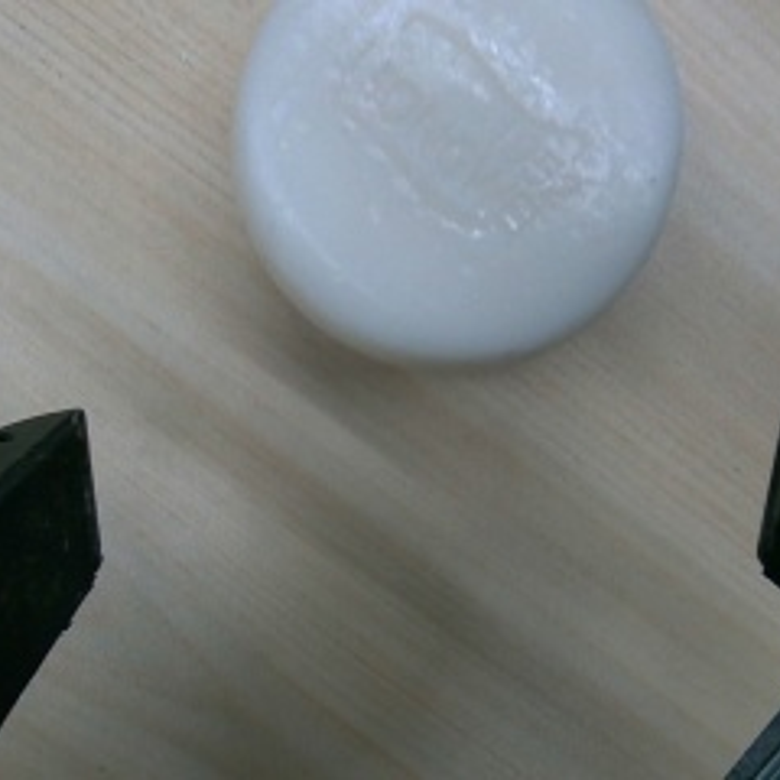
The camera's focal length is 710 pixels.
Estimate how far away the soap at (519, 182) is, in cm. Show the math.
Real size ~ 6.1 cm
Opposite edges: (238, 182), (674, 182)
Size in the image = 674 - 238 = 436 px
Depth = focal length * real size / size in the image = 710 * 6.1 / 436 = 9.9 cm
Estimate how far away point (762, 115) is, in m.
0.132
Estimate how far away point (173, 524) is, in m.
0.138
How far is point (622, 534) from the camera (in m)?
0.141
